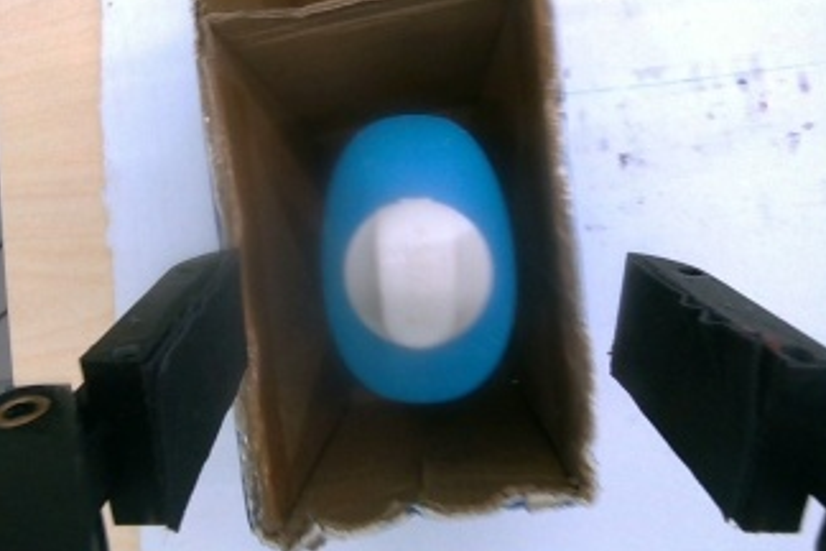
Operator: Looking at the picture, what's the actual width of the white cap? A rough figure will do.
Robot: 0.03 m
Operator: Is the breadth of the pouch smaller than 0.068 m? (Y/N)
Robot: I can't tell, because I don't see any pouch.
